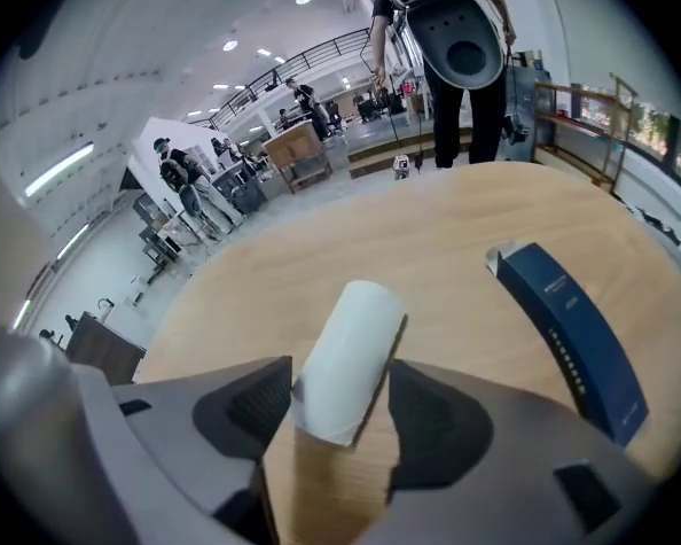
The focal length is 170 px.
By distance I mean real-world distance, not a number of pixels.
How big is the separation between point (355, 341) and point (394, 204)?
204mm

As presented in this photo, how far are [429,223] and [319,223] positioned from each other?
0.170 m

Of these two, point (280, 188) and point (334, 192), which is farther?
point (280, 188)

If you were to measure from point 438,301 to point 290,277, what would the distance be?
170mm

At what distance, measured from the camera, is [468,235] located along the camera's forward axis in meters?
0.153

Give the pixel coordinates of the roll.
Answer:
[350,361]

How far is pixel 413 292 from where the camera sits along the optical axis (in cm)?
14.1

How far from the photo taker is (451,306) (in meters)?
0.119

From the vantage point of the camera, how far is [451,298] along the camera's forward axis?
123mm

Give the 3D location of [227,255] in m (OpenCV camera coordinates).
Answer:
(-0.273, -0.042, 0.373)

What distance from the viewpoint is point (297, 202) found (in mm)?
1853

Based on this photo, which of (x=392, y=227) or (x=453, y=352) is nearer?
(x=453, y=352)

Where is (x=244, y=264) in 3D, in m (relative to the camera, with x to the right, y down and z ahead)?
(-0.179, -0.015, 0.298)

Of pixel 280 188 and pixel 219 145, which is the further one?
pixel 219 145

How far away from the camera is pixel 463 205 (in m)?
0.182

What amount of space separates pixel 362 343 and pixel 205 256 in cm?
278.0

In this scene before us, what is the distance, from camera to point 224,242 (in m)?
2.068

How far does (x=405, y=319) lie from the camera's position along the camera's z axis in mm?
128
